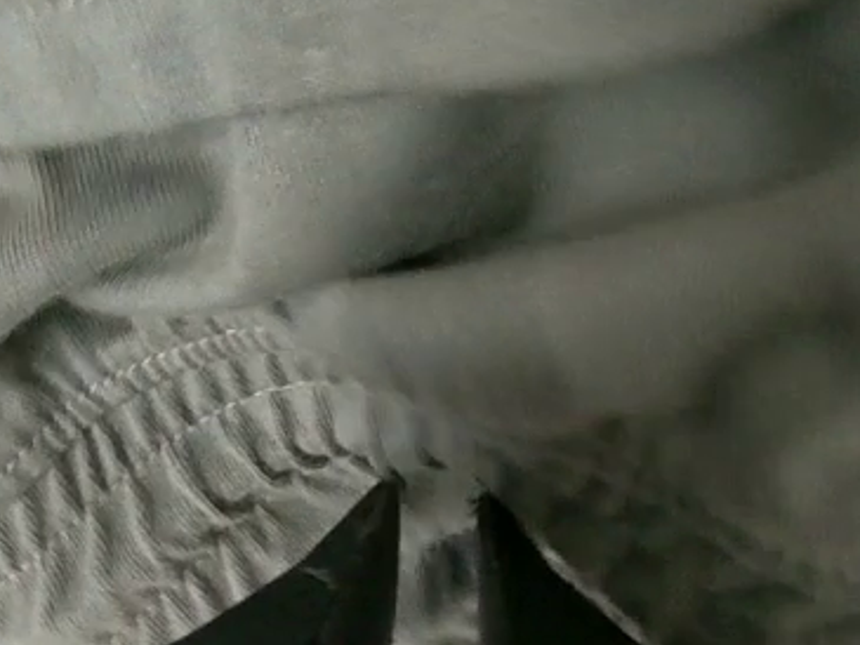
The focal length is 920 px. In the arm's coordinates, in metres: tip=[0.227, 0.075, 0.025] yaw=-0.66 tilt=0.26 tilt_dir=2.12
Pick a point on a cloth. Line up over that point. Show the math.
Cloth: pixel (712, 196)
Where the gripper would land: (436, 509)
Gap right in the image: about 0.033 m
Gap up in the image: about 0.060 m
Image right, in the arm's axes = (cos(yaw), sin(yaw)) = (cos(-0.66), sin(-0.66)) = (0.790, -0.613)
Image up, in the arm's axes = (-sin(yaw), cos(yaw)) = (0.613, 0.790)
Move = gap right * image right + gap up * image up = 0.033 * (0.790, -0.613) + 0.060 * (0.613, 0.790) = (0.063, 0.027) m
Goal = tip + move = (0.227, 0.075) + (0.063, 0.027) = (0.290, 0.102) m
Length of the move = sqrt(0.063^2 + 0.027^2) = 0.069 m
Lined up already (within 0.02 m)? 0.069 >= 0.02, so no
